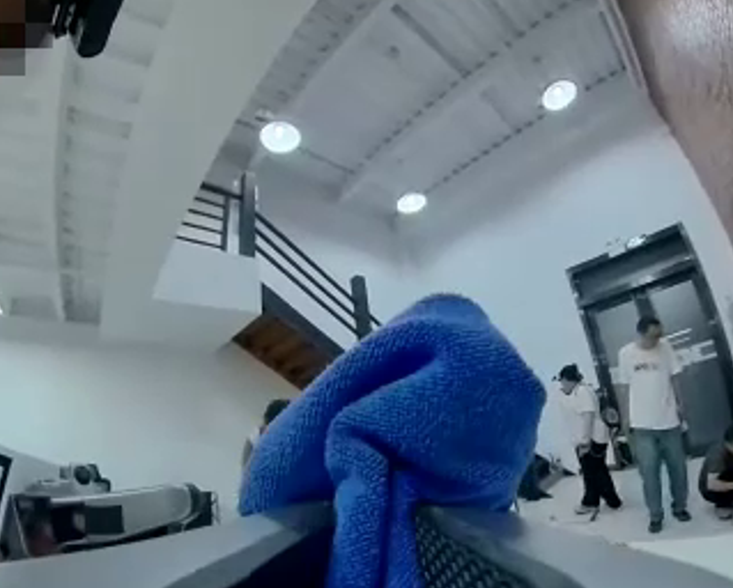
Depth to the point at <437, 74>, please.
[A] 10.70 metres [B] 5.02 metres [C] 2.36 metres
B
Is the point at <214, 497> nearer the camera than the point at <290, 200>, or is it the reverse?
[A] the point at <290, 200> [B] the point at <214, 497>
B
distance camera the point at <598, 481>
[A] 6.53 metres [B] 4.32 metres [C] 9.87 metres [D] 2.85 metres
D
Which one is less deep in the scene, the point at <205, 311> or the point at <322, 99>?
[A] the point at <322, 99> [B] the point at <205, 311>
B
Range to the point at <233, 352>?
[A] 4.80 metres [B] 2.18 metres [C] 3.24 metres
A
